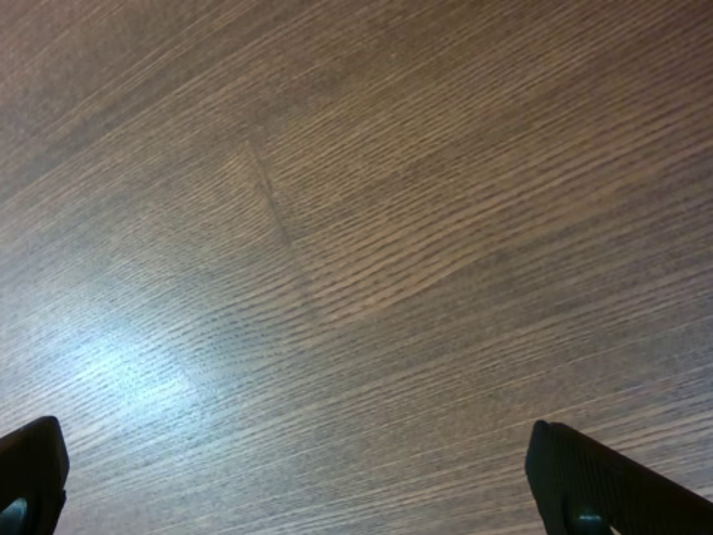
**Question:** Tell me the distance from the camera to pixel 620,46.
**Answer:** Somewhere near 197 millimetres.

**Question:** Which one is closer to the lens, pixel 86,186 or pixel 421,45, in this image?
**Answer:** Pixel 421,45 is nearer the lens.

**Question:** I want to know how far pixel 421,45 is from pixel 180,63.
**Answer:** That's roughly 122 millimetres.

**Question:** How far does pixel 574,223 lie from the point of view of this shot?
**Answer:** Roughly 198 millimetres.

